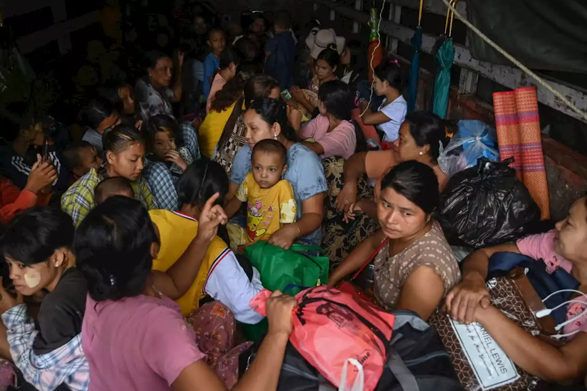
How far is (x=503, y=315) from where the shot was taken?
178 centimetres

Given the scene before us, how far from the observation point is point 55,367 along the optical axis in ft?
5.67

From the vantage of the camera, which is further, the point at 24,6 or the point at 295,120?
the point at 24,6

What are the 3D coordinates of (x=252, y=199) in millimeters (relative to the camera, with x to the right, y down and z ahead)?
(-262, 28, 2886)

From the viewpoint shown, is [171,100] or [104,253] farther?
[171,100]

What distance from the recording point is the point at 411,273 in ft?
6.28

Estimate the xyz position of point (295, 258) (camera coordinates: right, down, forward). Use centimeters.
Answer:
(1, 33, 233)

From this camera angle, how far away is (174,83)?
577cm

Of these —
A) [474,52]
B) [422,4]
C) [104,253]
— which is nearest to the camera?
[104,253]

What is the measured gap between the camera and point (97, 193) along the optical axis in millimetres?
2442

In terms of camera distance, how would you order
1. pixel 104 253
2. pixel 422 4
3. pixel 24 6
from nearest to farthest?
pixel 104 253, pixel 422 4, pixel 24 6

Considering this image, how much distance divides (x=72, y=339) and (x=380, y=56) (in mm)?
4416

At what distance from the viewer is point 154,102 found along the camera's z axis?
4566mm

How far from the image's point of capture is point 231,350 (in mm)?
1883

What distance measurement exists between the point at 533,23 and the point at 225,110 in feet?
8.36

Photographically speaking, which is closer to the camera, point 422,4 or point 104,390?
point 104,390

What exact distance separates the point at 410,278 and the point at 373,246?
0.64 meters

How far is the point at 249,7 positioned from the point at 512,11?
9.50 meters

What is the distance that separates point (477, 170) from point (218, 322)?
165 cm

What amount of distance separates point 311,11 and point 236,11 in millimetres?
1828

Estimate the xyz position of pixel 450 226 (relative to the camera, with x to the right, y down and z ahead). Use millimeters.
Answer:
(881, 174, 2500)

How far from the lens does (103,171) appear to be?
117 inches

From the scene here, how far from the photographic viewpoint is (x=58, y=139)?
372 centimetres
